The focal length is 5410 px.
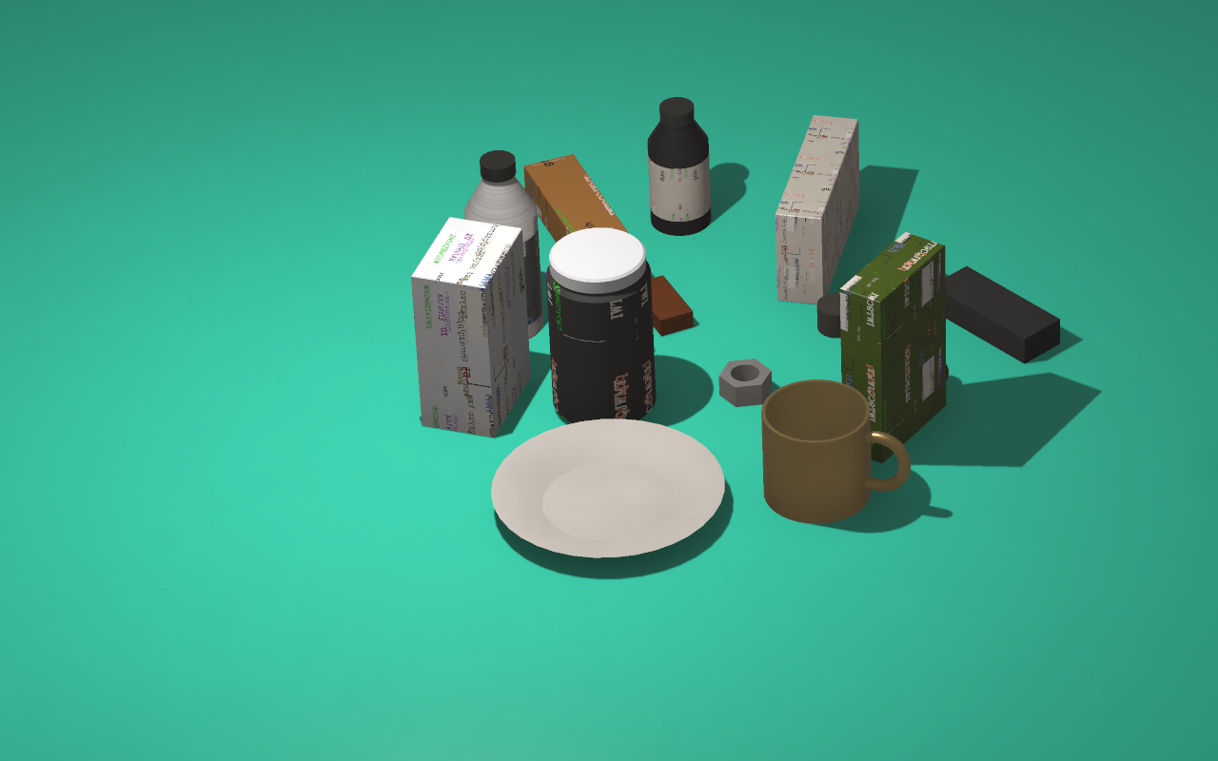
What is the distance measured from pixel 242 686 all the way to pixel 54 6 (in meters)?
1.064

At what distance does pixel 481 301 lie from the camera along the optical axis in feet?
14.478

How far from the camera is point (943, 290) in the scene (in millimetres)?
4433

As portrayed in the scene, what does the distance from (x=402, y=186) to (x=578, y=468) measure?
46.6 cm

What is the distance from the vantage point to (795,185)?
4623mm

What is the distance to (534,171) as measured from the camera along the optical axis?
4757mm

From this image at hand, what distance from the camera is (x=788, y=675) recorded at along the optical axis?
4.218 m

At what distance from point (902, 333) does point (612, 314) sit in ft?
0.780

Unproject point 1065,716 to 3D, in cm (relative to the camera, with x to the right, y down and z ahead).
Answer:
(35.1, 25.9, 416.3)

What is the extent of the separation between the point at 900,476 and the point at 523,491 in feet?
1.013

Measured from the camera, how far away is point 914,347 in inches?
174.11

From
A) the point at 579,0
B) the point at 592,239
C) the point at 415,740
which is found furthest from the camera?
the point at 579,0

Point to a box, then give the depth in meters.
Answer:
(897,337), 4.391 meters

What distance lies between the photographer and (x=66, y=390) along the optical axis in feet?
15.002

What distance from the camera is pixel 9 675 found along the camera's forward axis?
4257 mm

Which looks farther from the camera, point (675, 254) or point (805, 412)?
point (675, 254)

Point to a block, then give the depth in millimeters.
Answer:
(669, 308), 4604 millimeters

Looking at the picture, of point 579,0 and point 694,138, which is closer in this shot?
point 694,138

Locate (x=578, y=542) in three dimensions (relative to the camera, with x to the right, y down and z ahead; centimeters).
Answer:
(-2.5, 13.1, 435.4)
